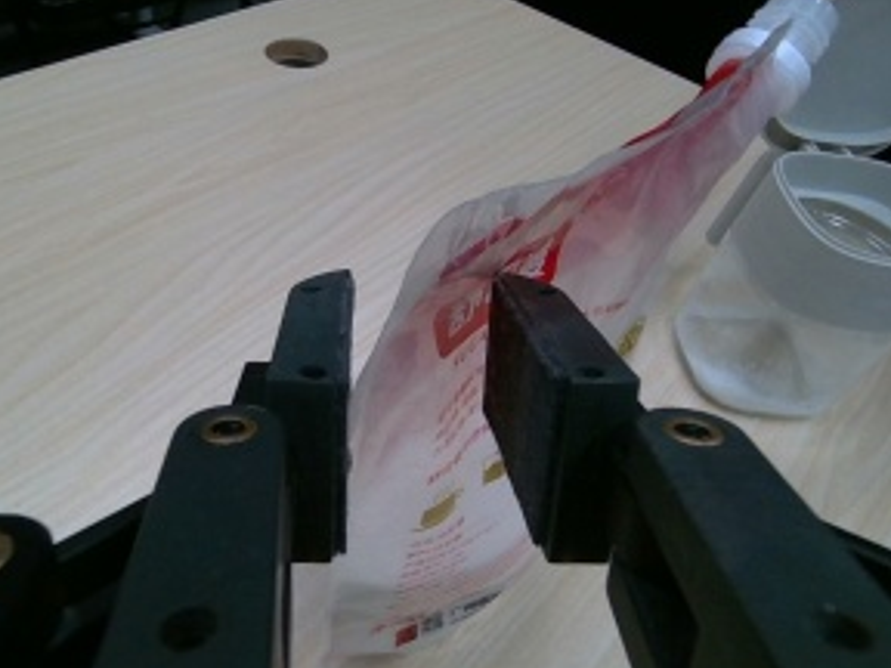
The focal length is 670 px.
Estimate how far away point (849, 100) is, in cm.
29.2
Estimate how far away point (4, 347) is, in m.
0.304
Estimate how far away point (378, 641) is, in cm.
20.5
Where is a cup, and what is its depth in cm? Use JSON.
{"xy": [849, 252], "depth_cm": 25.7}
